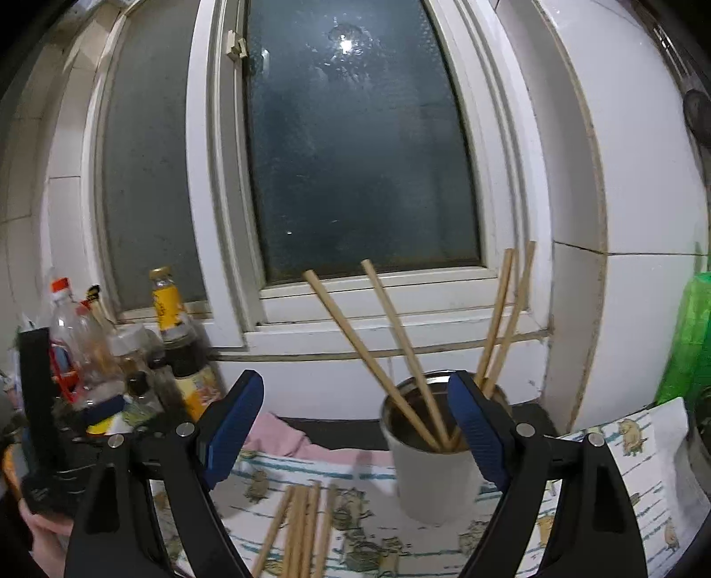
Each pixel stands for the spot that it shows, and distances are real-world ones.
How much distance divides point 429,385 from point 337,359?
149 mm

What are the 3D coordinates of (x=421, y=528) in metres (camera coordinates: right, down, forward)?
(0.057, 0.206, 0.177)

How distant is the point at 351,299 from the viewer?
39.3 centimetres

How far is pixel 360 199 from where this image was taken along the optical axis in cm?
38.2

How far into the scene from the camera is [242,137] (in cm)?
35.6

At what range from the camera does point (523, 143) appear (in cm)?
24.3

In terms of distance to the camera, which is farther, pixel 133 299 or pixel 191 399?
pixel 133 299

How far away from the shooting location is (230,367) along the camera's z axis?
37.3 centimetres

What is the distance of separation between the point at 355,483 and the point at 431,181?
0.397 m

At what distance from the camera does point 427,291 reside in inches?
14.74

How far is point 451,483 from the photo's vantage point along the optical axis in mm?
150

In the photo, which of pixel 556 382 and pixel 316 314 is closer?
pixel 556 382

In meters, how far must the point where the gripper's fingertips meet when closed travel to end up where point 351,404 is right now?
0.245

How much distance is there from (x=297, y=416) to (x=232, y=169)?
14.99 inches

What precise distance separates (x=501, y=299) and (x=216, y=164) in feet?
1.292

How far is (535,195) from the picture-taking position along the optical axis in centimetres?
25.7

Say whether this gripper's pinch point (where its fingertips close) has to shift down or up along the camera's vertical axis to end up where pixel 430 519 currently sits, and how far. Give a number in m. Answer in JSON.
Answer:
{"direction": "down", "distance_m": 0.156}

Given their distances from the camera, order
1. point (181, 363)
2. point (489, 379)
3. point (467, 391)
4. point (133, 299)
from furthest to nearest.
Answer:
point (133, 299), point (181, 363), point (489, 379), point (467, 391)

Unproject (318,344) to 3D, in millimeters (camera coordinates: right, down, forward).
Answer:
(-52, 59, 353)

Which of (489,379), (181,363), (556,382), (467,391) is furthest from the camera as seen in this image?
(181,363)

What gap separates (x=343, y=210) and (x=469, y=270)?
0.203 m

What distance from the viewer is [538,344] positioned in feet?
0.961

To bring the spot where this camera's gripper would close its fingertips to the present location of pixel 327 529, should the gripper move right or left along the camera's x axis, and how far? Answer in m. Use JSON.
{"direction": "left", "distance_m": 0.029}

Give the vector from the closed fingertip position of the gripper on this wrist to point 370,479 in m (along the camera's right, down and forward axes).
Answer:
(0.012, 0.153, 0.114)

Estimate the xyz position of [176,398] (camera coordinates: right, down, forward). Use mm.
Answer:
(-294, 161, 352)

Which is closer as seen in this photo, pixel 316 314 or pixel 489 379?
pixel 489 379

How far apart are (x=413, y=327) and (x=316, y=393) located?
0.516ft
